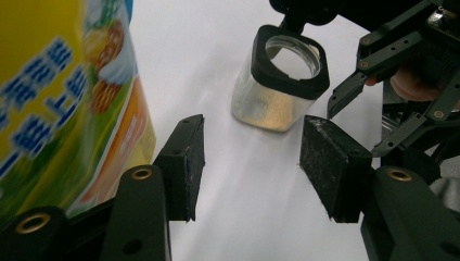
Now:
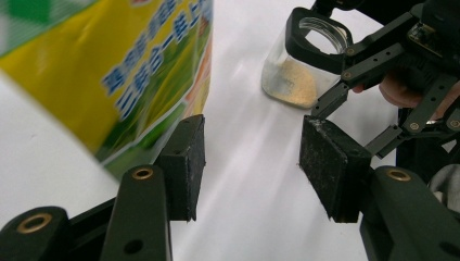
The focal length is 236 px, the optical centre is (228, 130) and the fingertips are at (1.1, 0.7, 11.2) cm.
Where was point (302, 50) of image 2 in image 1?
[268, 78]
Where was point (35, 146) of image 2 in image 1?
out of view
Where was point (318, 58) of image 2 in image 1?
[287, 85]
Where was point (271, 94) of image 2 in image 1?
[242, 119]
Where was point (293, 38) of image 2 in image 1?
[258, 64]
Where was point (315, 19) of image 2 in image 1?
[284, 36]
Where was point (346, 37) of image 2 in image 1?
[319, 56]
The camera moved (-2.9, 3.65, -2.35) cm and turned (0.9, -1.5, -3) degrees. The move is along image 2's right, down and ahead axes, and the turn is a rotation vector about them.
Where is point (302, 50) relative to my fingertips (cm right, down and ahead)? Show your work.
Match in image 1: (268, 78)
Lens distortion: small
With the camera's turn undone = (268, 78) rotated by (-0.9, 1.5, 3) degrees = (277, 84)
Disparity in y = 84 - 50 = 34 px
Pixels from centre = 84 - 130 = -46 px
Depth = (focal length × move down - pixels from centre × move ahead) / disparity = (236 × 3.65 - (-46) × (-2.35)) / 34 = (861.4 - 108.1) / 34 = 753.3 / 34 = 22.2 cm
Right of the camera = (x - centre x) × depth / focal length = (302 - 228) × 22.2 / 236 = 7.0 cm
Down from the camera = (y - centre y) × depth / focal length = (50 - 130) × 22.2 / 236 = -7.5 cm
Offset = (right, down, depth) - fingertips = (7.0, -7.5, 22.2) - (1.1, 0.7, 11.2) = (5.9, -8.2, 11.0) cm
Between the fingers? no
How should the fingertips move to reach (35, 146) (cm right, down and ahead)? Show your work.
Match in image 1: out of view, so can't triangulate
Depth by eye ≈ 19.5 cm
Right of the camera ≈ -16.2 cm
Down from the camera ≈ 1.4 cm
Offset = (right, down, depth) - fingertips = (-16.2, 1.4, 19.5) - (1.1, 0.7, 11.2) = (-17.3, 0.7, 8.3) cm
Between the fingers? no
